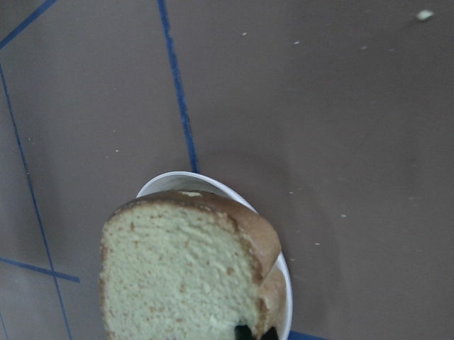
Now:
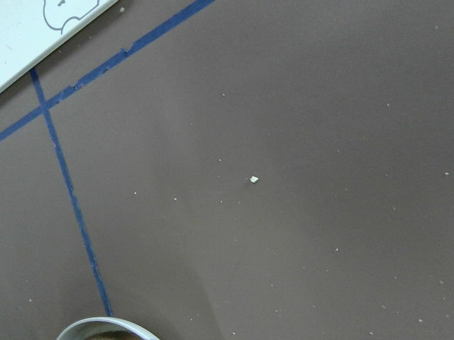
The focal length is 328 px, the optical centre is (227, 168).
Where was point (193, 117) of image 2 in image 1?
out of view
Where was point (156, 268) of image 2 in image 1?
[257, 130]
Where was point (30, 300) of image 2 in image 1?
[117, 151]
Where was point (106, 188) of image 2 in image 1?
[210, 29]
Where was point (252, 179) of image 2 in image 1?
[420, 15]
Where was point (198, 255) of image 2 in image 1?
[314, 118]
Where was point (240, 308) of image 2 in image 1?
[356, 186]
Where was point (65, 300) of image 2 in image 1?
[151, 155]
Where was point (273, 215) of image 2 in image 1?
[439, 70]
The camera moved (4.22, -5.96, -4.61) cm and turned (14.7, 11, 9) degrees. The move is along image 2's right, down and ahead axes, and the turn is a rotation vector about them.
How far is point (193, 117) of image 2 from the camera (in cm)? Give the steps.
In image 1: out of view, so can't triangulate
Depth by eye: about 29.7 cm
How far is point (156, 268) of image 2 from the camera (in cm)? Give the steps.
In image 1: (257, 130)
Lens distortion: small
Corrected for the turn = (257, 130) rotated by (-14.7, -11, -9) degrees = (194, 215)
Shift in y = 215 - 268 = -53 px
Pixels from centre = 215 - 168 = 47 px
Depth = (focal length * move down - pixels from centre * move ahead) / shift = (328 * (-5.96) - 47 * (-4.61)) / (-53) = (-1954.88 - (-216.67)) / (-53) = -1738.21 / (-53) = 32.8 cm
